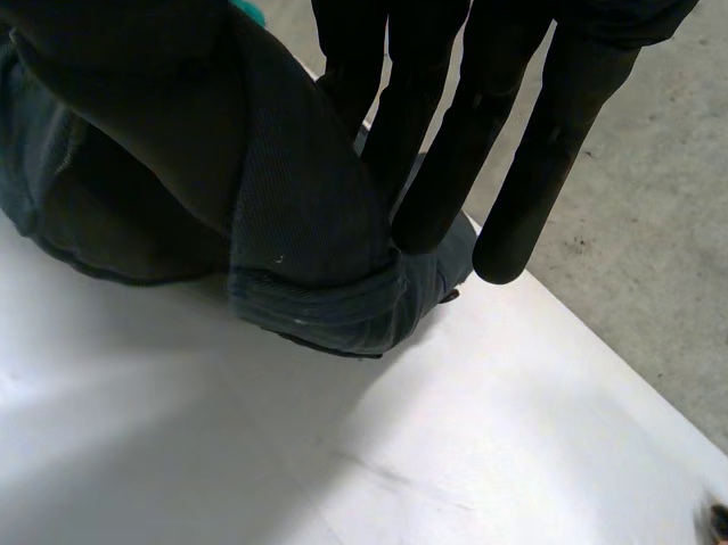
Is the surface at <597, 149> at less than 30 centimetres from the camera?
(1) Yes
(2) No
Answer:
2
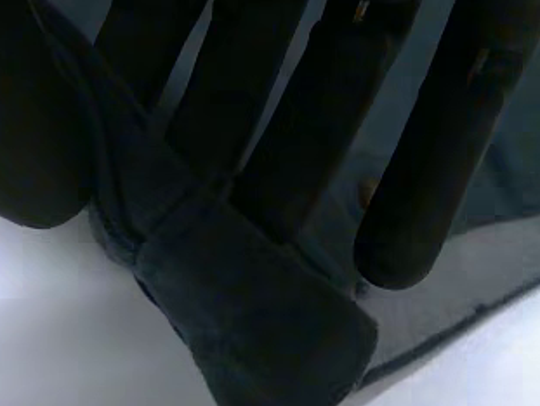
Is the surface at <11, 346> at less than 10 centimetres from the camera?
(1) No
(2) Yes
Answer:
1
